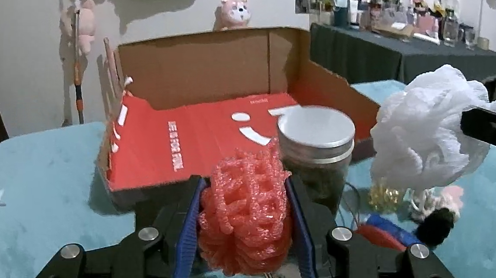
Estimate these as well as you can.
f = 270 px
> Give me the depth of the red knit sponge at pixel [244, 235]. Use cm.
It's roughly 9.1 centimetres from the lens.
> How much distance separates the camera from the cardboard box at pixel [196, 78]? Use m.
It's about 0.492 metres away.
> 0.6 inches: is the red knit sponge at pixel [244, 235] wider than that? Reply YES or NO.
YES.
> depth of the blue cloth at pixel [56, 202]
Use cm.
It's about 26.9 centimetres away.
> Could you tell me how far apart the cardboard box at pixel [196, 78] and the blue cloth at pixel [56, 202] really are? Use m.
Approximately 0.326 metres.
